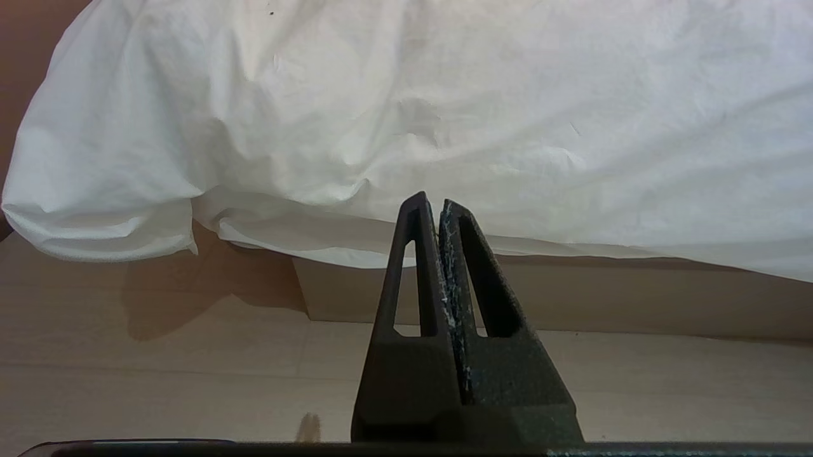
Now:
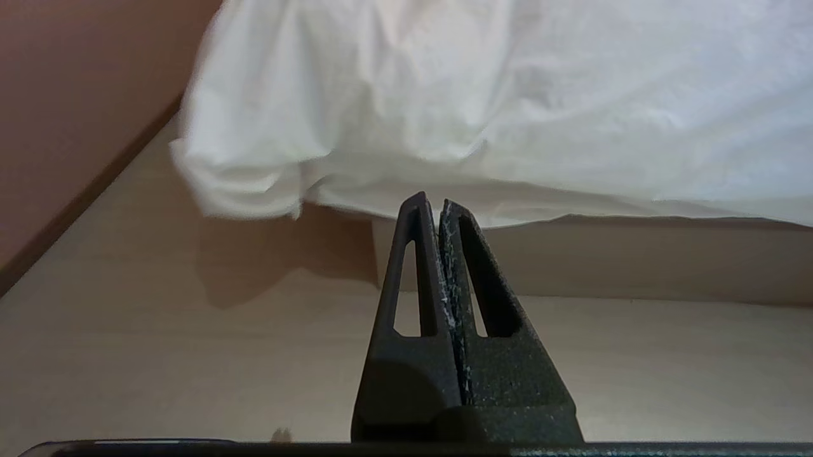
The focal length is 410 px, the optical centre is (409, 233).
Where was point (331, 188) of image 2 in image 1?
[231, 223]
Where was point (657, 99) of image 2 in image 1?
[555, 137]
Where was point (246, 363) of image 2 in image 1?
[157, 402]
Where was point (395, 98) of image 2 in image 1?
[257, 136]
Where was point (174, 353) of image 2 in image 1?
[82, 392]
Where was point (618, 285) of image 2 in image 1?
[561, 317]
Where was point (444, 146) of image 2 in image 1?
[321, 187]
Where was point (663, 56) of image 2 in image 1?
[560, 89]
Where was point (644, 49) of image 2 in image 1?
[539, 81]
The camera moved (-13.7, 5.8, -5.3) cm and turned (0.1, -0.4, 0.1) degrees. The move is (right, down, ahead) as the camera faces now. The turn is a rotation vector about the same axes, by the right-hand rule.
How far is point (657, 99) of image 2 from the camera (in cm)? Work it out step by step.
In image 1: (555, 137)
Lens distortion: small
With the camera's turn undone = (555, 137) rotated by (-0.1, 0.4, -0.1) degrees = (558, 137)
Shift in x = 558 - 657 = -99 px
Pixels from centre = 558 - 409 = 149 px
Depth = (focal length · move right - pixels from centre · move ahead) / shift = (410 · (-13.7) - 149 · (-5.3)) / (-99) = (-5617 - (-789.7)) / (-99) = -4827.3 / (-99) = 48.8 cm
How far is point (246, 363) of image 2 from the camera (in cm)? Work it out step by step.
In image 1: (157, 402)
Lens distortion: small
With the camera's turn undone = (157, 402) rotated by (-0.1, 0.4, -0.1) degrees = (161, 403)
Shift in x = 161 - 246 = -85 px
Pixels from centre = 161 - 409 = -248 px
Depth = (focal length · move right - pixels from centre · move ahead) / shift = (410 · (-13.7) - (-248) · (-5.3)) / (-85) = (-5617 - 1314.4) / (-85) = -6931.4 / (-85) = 81.5 cm
